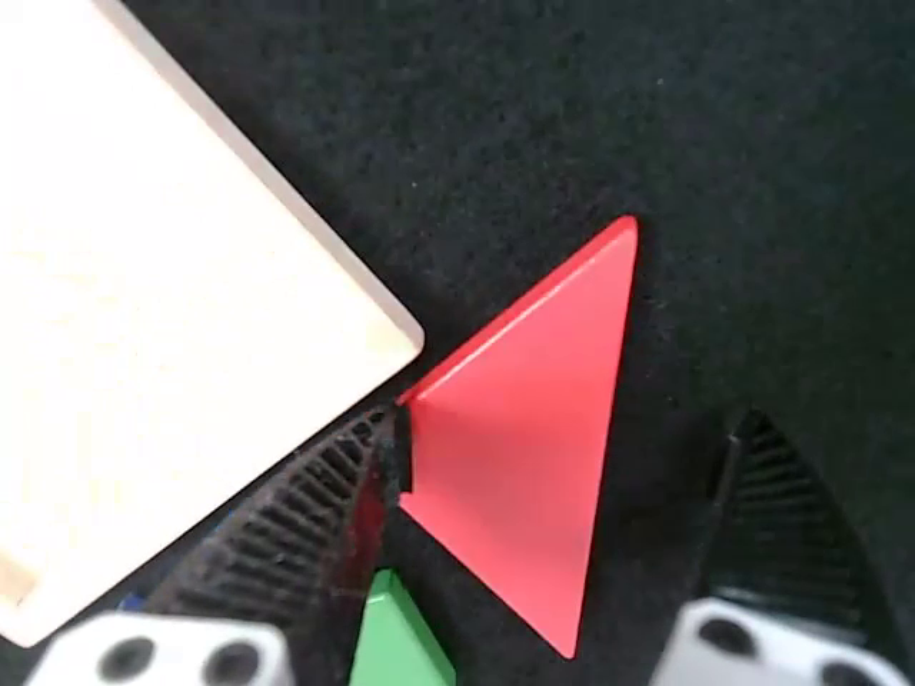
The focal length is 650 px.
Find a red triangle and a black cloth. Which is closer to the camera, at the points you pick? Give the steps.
Red triangle: pixel (509, 418), depth ≈ 12.8 cm
Black cloth: pixel (468, 139), depth ≈ 10.6 cm
Comparison: 10.6 < 12.8
Answer: black cloth
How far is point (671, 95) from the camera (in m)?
0.10
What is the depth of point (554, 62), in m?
0.10
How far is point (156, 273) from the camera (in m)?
0.12
